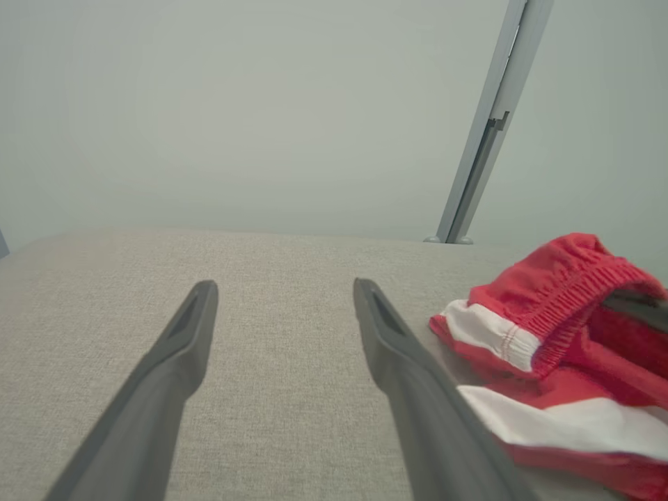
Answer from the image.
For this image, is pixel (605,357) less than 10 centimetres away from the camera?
no
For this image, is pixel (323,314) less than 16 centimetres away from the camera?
no
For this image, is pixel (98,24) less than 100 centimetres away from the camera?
yes
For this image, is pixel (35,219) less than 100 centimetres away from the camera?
yes
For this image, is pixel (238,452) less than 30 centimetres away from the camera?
yes
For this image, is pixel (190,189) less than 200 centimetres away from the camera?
yes
